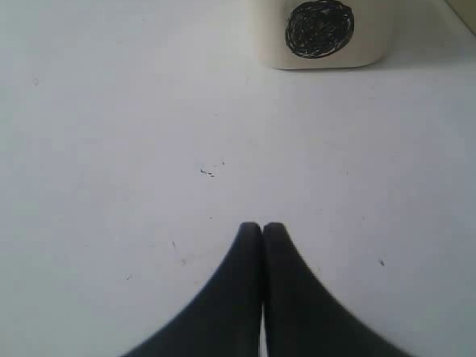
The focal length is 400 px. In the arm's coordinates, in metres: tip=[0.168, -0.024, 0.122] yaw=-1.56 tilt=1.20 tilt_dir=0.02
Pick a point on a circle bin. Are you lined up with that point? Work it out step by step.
Circle bin: pixel (323, 43)
Where the gripper would land if lowered straight down: below the image
Error right in the image ≈ 0.059 m
Error up in the image ≈ 0.275 m
Image right, in the arm's axes = (cos(yaw), sin(yaw)) = (cos(-1.56), sin(-1.56)) = (0.011, -1.000)
Image up, in the arm's axes = (-sin(yaw), cos(yaw)) = (1.000, 0.011)
Move = error right × image right + error up × image up = 0.059 × (0.011, -1.000) + 0.275 × (1.000, 0.011) = (0.276, -0.056) m
Goal = tip + move = (0.168, -0.024) + (0.276, -0.056) = (0.444, -0.080) m
Length of the move = √(0.276² + (-0.056)²) = 0.282 m
Lined up (within 0.02 m)? 0.282 ≥ 0.02, so no
